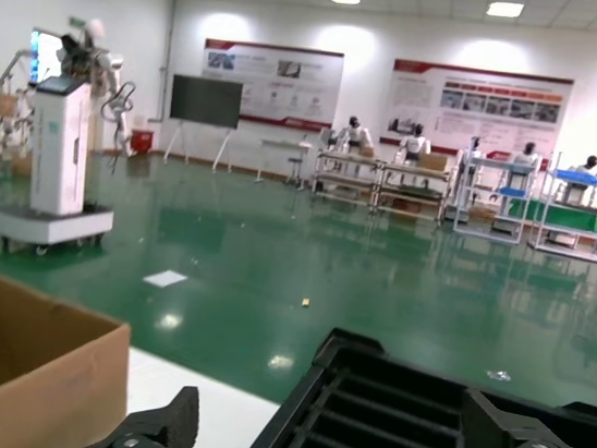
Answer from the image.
Between the spot at pixel x=35, y=234 and the spot at pixel x=411, y=80, the nearer to the camera turns out to be the spot at pixel x=35, y=234.
The spot at pixel x=390, y=245 lies at roughly 15 feet from the camera.
From the look of it, the spot at pixel x=271, y=77 is 24 feet from the camera.
